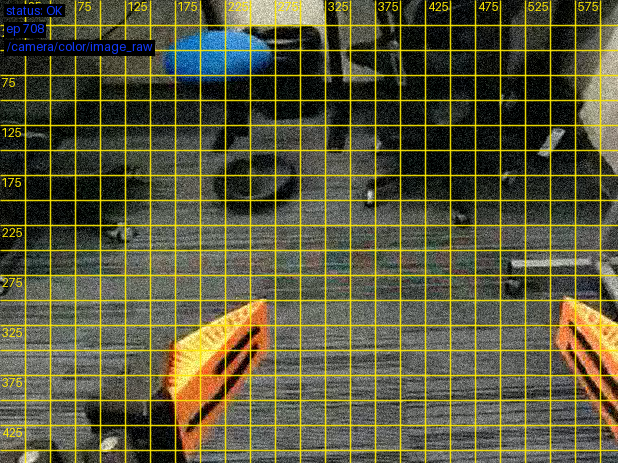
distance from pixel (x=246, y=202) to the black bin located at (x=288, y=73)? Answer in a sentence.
A string stretched from pixel (x=246, y=202) to the black bin located at (x=288, y=73) would measure 0.75 m.
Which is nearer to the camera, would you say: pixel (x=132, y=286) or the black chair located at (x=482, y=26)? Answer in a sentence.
Weighing pixel (x=132, y=286) against the black chair located at (x=482, y=26) for camera distance, the nearer is the black chair located at (x=482, y=26).
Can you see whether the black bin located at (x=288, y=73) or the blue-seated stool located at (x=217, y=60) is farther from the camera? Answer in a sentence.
Of the black bin located at (x=288, y=73) and the blue-seated stool located at (x=217, y=60), the camera is farther from the black bin.
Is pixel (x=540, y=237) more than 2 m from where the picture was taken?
Nope
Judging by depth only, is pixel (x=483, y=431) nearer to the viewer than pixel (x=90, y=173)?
Yep
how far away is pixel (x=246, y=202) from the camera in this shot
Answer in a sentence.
Pixel (x=246, y=202) lies at roughly 1.67 m from the camera.
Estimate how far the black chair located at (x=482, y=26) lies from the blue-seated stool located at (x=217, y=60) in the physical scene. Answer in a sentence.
The distance from the blue-seated stool located at (x=217, y=60) to the black chair located at (x=482, y=26) is 0.80 m.
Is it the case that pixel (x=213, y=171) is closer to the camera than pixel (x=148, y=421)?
Nope
